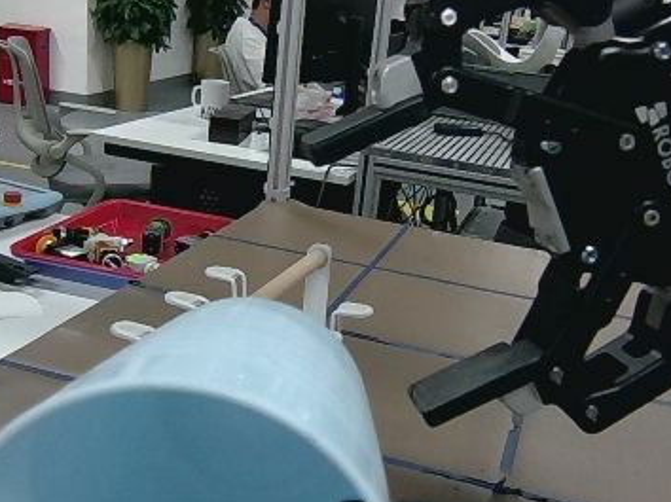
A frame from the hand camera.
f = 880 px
Input: Under 500 millimetres from the camera, the spot at pixel (279, 309)?
Output: yes
Input: Say which is nearer to the lens: the spot at pixel (177, 143) or the spot at pixel (110, 211).
Output: Looks like the spot at pixel (110, 211).
Input: How far off is the spot at pixel (177, 143) from the spot at pixel (110, 211)?
Output: About 742 millimetres.
Input: The spot at pixel (361, 442) or the spot at pixel (175, 268): which one is farther away from the camera?
Output: Looks like the spot at pixel (175, 268).
Input: How much greater is the camera distance to the spot at pixel (406, 336) than to the spot at pixel (194, 400)?
Output: Close to 790 millimetres.
Input: Please compute the straight-line distance between the spot at pixel (194, 400) and the spot at pixel (279, 309).
Output: Around 29 millimetres, point to point.
Input: Estimate the distance that separates the spot at pixel (406, 336) and the spot at pixel (175, 268).
Output: Best guess: 318 millimetres.
